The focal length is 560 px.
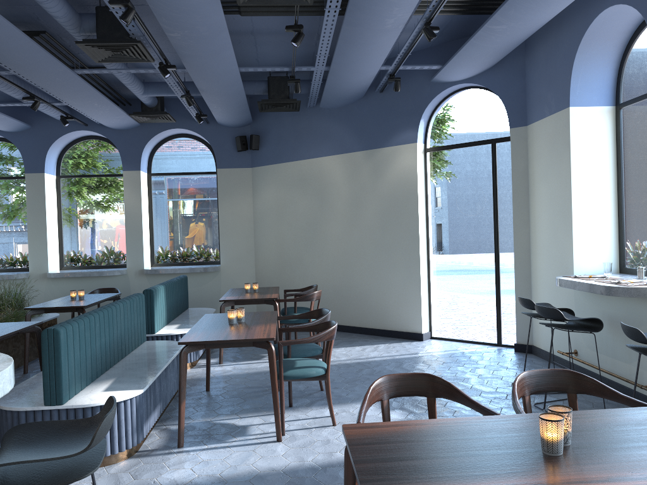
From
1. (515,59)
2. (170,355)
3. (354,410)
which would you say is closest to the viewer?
(354,410)

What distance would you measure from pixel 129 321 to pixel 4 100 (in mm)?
6272

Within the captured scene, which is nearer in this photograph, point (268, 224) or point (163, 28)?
point (163, 28)

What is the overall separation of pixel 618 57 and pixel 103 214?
27.2 feet

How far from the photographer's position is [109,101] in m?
7.87

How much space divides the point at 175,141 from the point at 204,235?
1773mm

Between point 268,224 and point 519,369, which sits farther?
point 268,224

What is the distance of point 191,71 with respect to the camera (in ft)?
21.3

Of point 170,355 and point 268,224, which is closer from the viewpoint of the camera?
point 170,355

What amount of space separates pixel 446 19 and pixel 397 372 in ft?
13.2

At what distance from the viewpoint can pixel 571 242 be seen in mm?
5644

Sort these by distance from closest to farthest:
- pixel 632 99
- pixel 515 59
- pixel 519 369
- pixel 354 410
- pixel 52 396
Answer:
1. pixel 52 396
2. pixel 354 410
3. pixel 632 99
4. pixel 519 369
5. pixel 515 59

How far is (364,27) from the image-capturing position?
5.17 metres

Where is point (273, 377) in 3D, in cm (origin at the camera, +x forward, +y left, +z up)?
(407, 36, -98)

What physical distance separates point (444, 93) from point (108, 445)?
18.9 ft

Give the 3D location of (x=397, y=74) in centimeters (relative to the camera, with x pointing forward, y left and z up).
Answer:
(771, -102, 231)

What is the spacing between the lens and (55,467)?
5.84ft

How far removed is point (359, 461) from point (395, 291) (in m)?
6.09

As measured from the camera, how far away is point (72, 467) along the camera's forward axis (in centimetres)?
177

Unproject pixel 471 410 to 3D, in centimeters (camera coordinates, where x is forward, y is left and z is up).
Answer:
(463, -122, -139)

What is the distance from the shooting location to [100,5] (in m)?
5.54

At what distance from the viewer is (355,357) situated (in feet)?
22.0

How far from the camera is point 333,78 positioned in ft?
22.9
